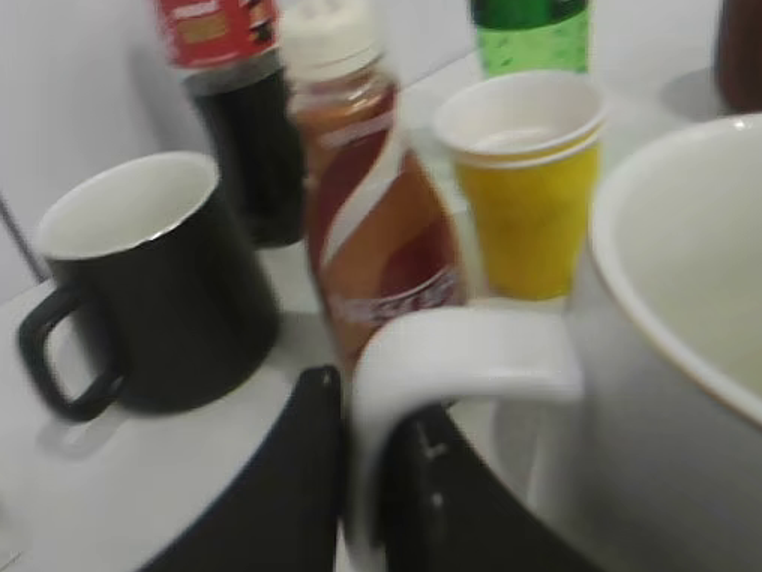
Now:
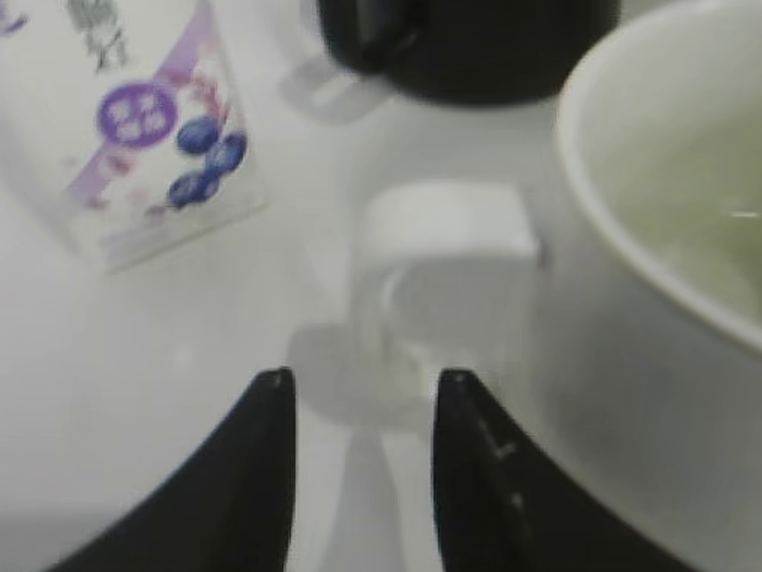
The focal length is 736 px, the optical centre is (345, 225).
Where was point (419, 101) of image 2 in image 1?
[148, 418]
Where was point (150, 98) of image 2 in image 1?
out of view
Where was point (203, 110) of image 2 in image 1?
out of view
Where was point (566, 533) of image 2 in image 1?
on the gripper
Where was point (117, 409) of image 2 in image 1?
out of view
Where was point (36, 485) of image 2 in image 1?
out of view
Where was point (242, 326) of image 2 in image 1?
out of view
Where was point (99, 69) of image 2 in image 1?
out of view
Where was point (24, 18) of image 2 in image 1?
out of view
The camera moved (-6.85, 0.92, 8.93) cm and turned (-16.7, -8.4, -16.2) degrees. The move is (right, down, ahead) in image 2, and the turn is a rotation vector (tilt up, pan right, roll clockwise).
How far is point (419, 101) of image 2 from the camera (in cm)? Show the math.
In image 1: (148, 418)
Lens distortion: small
Without the rotation = (148, 418) rotated by (16.7, 8.4, 16.2) degrees = (249, 155)
Parallax in x = 249 - 419 = -170 px
Pixels from centre = 249 - 345 = -96 px
Depth = (focal length × move right - pixels from centre × move ahead) / parallax = (736 × (-6.85) - (-96) × 8.93) / (-170) = (-5041.6 - (-857.28)) / (-170) = -4184.32 / (-170) = 24.6 cm
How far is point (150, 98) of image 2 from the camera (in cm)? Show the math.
In image 1: out of view, so can't triangulate
Depth ≈ 17.7 cm
